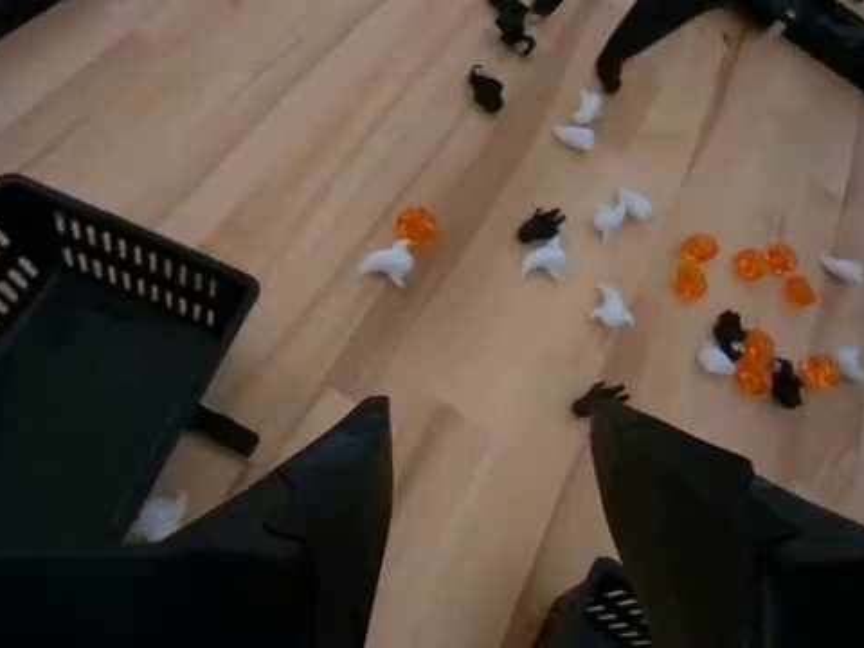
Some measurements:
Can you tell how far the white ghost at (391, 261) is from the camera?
33 cm.
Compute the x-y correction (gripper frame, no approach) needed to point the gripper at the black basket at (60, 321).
19 cm left, 3 cm down.
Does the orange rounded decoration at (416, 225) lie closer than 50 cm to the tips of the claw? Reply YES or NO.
YES.
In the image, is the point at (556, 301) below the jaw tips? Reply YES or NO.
NO.
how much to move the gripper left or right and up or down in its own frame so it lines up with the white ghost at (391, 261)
5 cm left, 2 cm down.
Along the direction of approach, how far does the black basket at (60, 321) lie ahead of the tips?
16 cm.
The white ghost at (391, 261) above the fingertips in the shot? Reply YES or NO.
YES.
